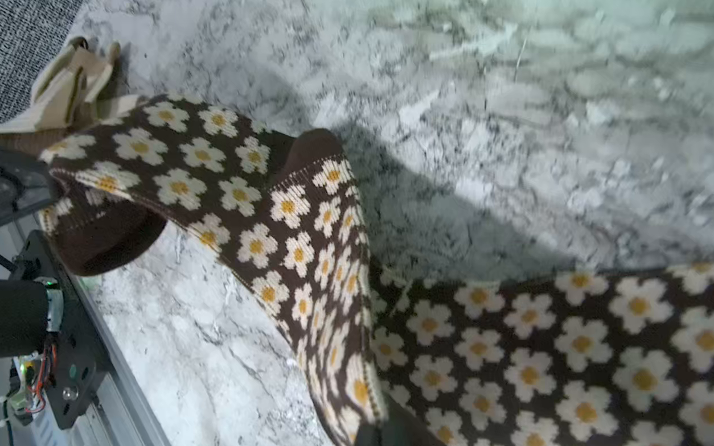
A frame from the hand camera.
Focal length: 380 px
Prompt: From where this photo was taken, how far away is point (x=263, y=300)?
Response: 178 mm

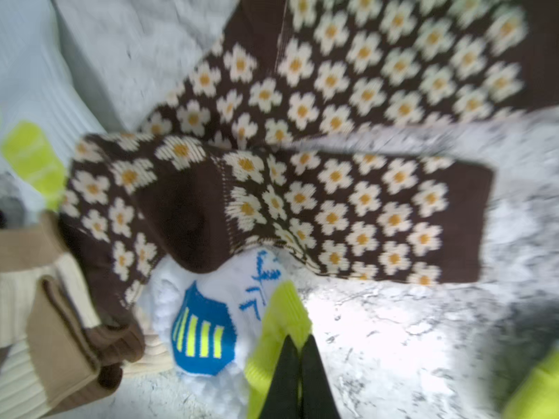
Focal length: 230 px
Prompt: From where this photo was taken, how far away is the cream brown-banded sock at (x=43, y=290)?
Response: 147 mm

